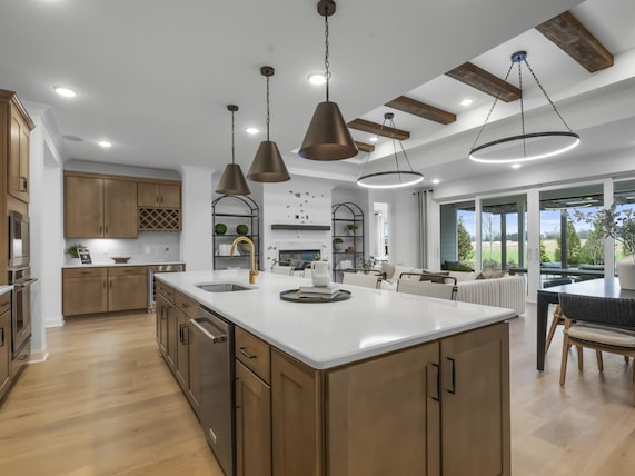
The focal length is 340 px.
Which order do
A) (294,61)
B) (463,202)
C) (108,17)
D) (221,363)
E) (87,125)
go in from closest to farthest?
(221,363) → (108,17) → (294,61) → (87,125) → (463,202)

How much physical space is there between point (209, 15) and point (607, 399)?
3.84 m

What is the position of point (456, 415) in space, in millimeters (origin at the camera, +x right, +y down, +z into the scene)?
(557, 710, 1351)

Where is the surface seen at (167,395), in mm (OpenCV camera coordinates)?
(-1184, 1242, 2682)

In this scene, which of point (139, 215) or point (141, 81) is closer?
point (141, 81)

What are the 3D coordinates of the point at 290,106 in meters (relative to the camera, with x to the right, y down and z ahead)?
(-0.28, -1.39, 3.57)

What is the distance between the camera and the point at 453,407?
1338 mm

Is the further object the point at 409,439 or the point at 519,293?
the point at 519,293

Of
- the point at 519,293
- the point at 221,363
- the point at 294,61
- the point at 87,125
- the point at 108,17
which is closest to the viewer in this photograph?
the point at 221,363

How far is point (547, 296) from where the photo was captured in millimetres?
2967

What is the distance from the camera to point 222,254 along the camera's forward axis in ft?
21.4

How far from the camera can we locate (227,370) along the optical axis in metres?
1.57

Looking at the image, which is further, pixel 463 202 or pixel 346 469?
pixel 463 202

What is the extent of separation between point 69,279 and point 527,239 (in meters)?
7.91

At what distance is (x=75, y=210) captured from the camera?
5428 millimetres

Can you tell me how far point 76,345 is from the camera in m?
4.00

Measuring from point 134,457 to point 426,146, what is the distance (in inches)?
205

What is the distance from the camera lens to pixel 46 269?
4.85 m

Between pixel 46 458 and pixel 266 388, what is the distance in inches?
64.5

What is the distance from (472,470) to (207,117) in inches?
153

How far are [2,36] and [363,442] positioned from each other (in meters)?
3.32

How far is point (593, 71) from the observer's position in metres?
3.34

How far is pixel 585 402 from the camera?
244 cm
